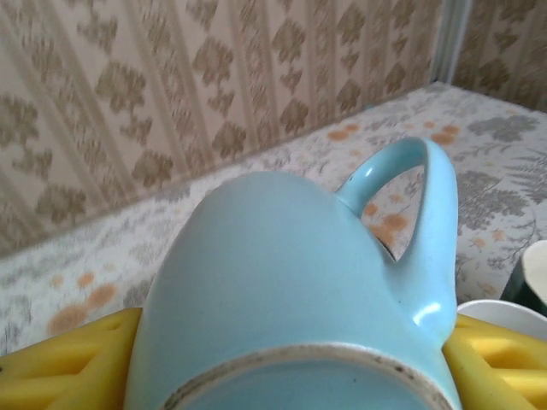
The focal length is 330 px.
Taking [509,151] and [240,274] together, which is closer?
[240,274]

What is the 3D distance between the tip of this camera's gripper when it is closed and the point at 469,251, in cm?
36.9

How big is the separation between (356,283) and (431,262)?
1.8 centimetres

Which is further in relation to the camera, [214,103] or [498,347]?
[214,103]

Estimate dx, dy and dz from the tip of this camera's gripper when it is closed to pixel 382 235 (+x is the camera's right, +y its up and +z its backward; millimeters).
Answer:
(132, -3, -325)

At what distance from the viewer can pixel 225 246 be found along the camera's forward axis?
7.6cm

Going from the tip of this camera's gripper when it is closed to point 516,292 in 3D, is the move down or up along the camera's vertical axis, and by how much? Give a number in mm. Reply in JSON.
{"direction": "down", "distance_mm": 26}

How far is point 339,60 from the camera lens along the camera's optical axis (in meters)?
0.641

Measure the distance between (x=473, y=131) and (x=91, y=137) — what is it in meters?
0.629

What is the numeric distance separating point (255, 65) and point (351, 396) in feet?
1.861

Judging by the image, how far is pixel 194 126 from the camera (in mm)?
546

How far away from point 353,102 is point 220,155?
1.054 feet

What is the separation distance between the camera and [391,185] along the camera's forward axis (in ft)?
1.617

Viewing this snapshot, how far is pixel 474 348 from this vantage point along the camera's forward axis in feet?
0.223

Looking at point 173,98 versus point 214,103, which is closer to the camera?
point 173,98

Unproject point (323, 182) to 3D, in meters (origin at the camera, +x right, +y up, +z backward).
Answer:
(0.072, 0.036, -0.513)

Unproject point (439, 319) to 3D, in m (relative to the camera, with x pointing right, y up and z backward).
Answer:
(0.031, -0.022, -0.064)

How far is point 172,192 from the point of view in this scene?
1.730 feet

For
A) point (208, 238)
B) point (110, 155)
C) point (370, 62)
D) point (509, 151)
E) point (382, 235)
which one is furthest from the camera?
point (370, 62)

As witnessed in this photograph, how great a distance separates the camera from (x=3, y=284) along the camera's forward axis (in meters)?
0.410

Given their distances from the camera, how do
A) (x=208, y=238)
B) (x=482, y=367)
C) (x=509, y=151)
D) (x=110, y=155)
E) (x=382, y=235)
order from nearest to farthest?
(x=482, y=367), (x=208, y=238), (x=382, y=235), (x=110, y=155), (x=509, y=151)

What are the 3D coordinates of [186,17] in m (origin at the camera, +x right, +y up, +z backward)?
(-0.125, 0.262, -0.460)

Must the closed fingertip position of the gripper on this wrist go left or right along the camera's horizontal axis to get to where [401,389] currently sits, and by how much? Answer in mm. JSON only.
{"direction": "right", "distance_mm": 20}

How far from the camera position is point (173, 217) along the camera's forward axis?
1.581ft

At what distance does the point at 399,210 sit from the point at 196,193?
11.89 inches

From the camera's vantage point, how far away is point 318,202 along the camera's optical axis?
94 millimetres

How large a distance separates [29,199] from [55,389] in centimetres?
51.3
